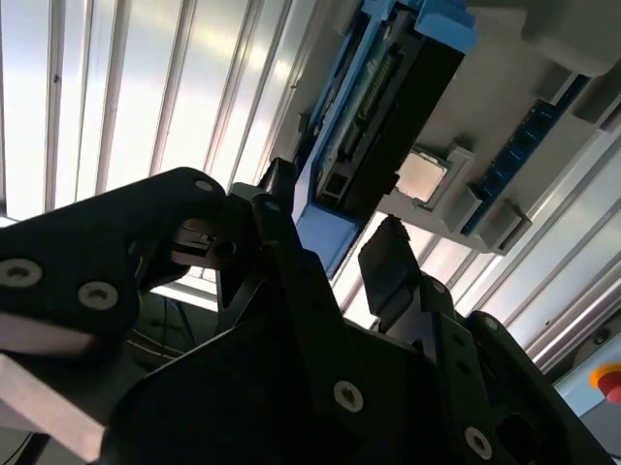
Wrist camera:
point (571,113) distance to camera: 10.5 in
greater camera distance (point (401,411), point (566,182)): point (566,182)
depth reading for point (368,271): 5.7 in
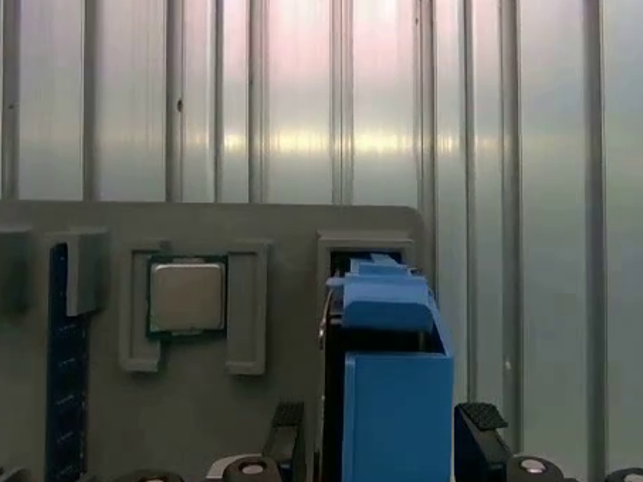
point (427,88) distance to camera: 10.5 in
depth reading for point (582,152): 10.3 in
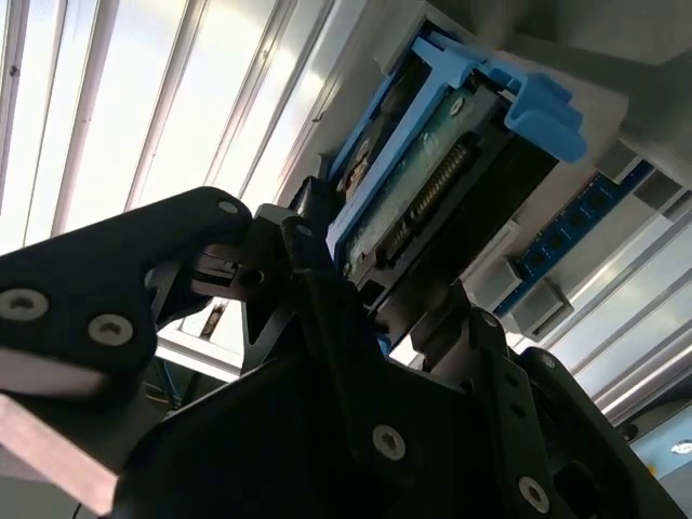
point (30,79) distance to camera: 9.4 in
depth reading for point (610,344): 13.3 in
